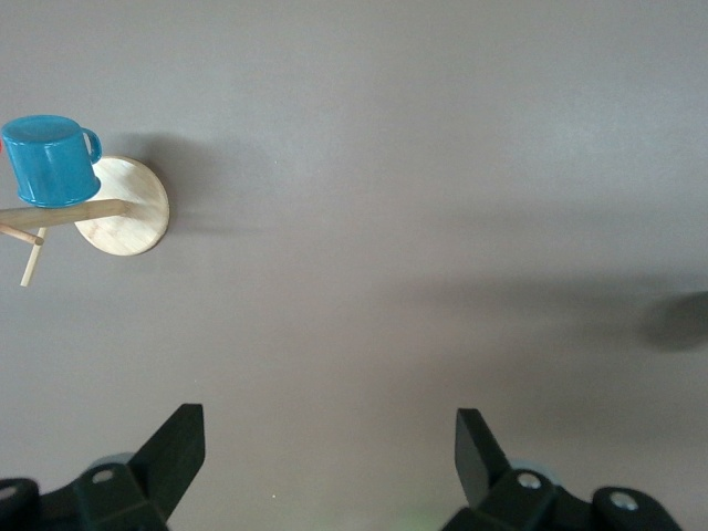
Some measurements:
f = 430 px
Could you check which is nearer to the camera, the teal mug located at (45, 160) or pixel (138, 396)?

the teal mug located at (45, 160)

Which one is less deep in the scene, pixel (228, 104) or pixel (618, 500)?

pixel (618, 500)

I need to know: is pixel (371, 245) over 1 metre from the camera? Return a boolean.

false

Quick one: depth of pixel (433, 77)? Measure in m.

roughly 0.525 metres

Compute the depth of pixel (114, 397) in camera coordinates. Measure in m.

roughly 0.636 metres

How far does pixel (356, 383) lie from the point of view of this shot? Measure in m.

roughly 0.615 metres

